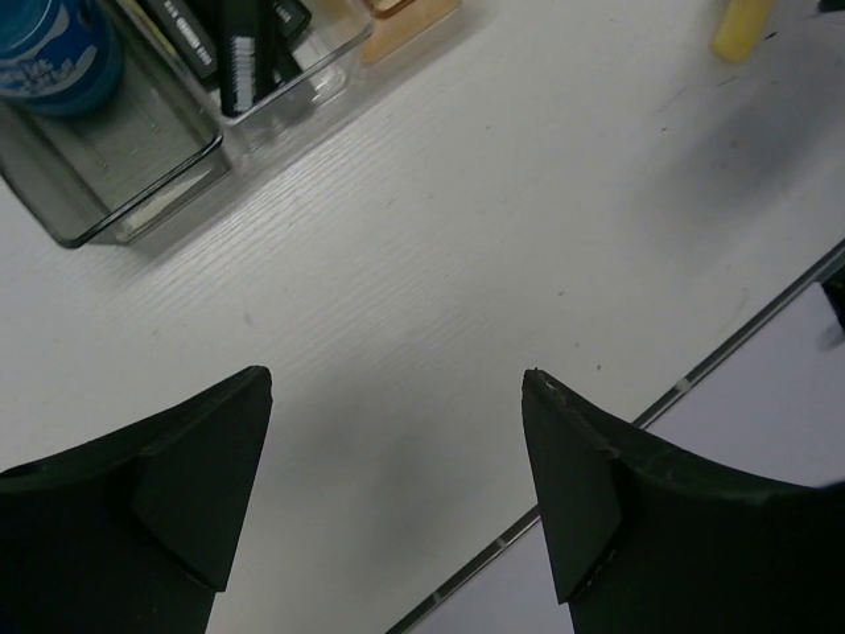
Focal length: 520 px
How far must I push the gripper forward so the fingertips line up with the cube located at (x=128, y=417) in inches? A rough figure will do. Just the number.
not found

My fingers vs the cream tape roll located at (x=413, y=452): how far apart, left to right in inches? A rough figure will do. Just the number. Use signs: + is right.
no cream tape roll in this image

